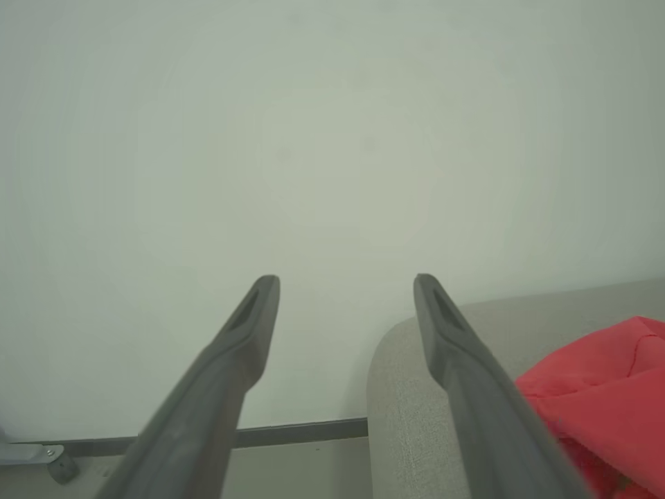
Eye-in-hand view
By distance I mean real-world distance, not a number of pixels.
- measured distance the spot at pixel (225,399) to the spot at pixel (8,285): 0.798 m
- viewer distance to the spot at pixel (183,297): 0.611 m
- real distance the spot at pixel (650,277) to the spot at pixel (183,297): 0.798 m
